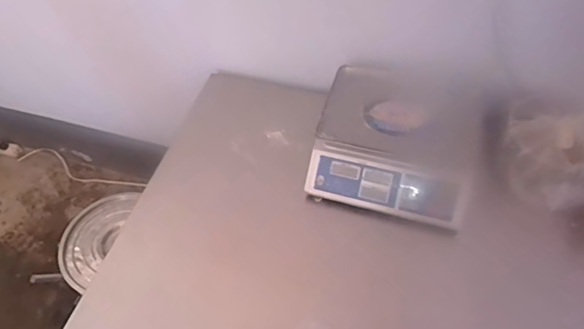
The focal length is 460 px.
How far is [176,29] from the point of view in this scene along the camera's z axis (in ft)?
4.578

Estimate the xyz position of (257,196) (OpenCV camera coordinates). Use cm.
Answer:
(-8.1, 7.7, 108.5)

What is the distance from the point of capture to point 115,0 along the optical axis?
4.594 feet

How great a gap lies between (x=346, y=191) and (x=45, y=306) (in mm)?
1402

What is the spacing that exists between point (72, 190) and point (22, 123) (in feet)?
1.761

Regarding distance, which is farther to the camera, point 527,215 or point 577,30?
point 527,215

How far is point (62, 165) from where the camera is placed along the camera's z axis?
2223 mm

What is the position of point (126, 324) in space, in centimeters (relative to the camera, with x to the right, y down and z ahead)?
(-33.7, 32.6, 93.9)

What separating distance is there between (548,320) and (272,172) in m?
0.650

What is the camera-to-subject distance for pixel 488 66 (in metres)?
0.968

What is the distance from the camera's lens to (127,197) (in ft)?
4.992

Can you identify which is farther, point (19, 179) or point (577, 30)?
point (19, 179)

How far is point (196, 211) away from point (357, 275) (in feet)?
1.308

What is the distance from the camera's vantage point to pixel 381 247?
1013 millimetres

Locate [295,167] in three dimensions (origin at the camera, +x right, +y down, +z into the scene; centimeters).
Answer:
(0.9, 0.6, 109.6)

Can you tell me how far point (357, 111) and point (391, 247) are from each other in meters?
0.307

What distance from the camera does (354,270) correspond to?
1.030 m

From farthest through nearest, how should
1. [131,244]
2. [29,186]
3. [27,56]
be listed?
[29,186] > [27,56] > [131,244]

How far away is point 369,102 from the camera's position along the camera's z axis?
103.6 cm

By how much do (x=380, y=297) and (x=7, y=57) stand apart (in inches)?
64.40

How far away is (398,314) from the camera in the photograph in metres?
1.001

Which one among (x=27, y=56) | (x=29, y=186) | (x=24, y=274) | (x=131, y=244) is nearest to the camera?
(x=131, y=244)

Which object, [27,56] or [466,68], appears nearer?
[466,68]
